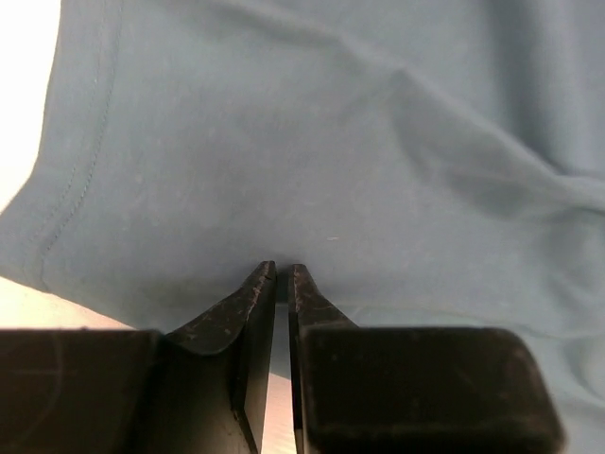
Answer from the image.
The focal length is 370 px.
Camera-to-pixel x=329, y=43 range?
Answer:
136mm.
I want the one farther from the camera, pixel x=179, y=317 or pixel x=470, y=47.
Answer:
Pixel x=179, y=317.
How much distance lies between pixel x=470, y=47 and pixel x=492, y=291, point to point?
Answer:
93mm.
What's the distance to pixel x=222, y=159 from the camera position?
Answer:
149mm.
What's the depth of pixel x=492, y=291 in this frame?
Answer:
146mm.
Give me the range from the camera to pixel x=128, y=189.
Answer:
156mm.
